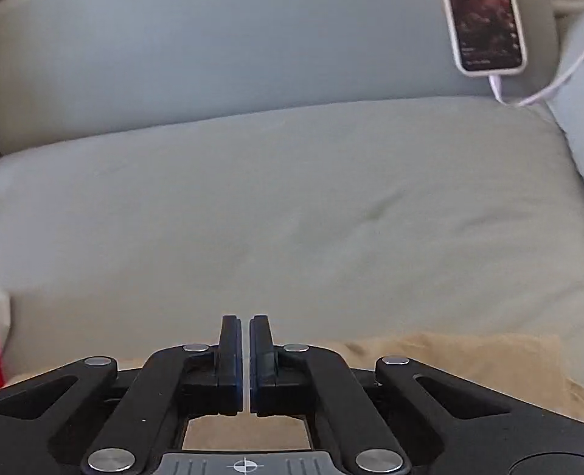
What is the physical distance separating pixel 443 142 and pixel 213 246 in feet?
0.812

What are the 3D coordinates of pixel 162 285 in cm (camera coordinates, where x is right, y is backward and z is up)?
(-10.2, -34.6, -3.8)

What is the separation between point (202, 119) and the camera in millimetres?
584

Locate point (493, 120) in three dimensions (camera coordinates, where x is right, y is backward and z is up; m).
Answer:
(0.220, -0.447, 0.125)

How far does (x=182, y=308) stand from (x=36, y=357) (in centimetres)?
12.3

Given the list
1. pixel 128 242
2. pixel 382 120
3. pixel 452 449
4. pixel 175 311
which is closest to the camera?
pixel 452 449

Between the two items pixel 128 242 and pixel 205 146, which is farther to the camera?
pixel 205 146

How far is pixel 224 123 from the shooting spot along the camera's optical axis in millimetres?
539

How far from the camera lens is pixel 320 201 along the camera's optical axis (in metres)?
0.393

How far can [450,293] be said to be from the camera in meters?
0.295

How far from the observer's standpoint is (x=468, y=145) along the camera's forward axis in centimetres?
42.1

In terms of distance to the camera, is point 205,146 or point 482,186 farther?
point 205,146

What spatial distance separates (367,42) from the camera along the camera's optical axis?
50.4cm

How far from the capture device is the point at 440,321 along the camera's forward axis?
0.920 ft

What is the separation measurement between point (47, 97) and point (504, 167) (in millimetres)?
649

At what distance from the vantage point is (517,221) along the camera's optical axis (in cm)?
33.4

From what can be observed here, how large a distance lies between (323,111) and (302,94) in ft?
0.165
